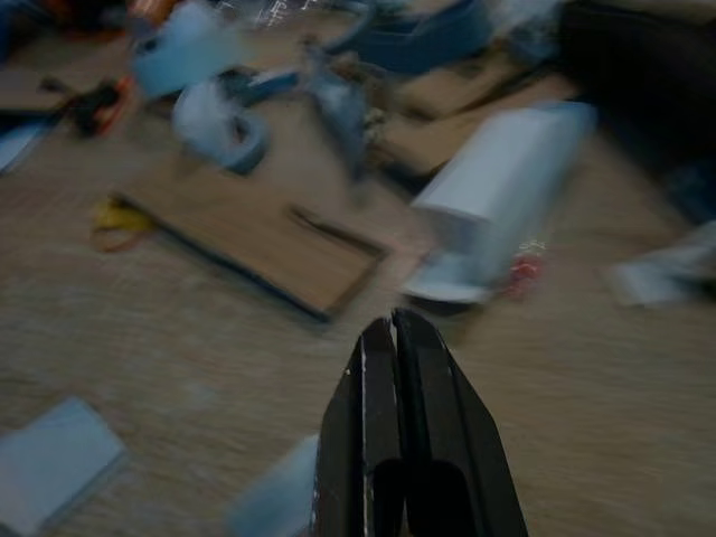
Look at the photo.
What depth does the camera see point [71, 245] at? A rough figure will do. Close to 9 inches.
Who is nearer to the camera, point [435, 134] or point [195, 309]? Point [195, 309], I think.
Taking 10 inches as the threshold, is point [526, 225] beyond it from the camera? no
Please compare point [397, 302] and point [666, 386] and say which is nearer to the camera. Closer: point [666, 386]
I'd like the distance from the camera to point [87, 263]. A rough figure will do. Looks like 8 inches.
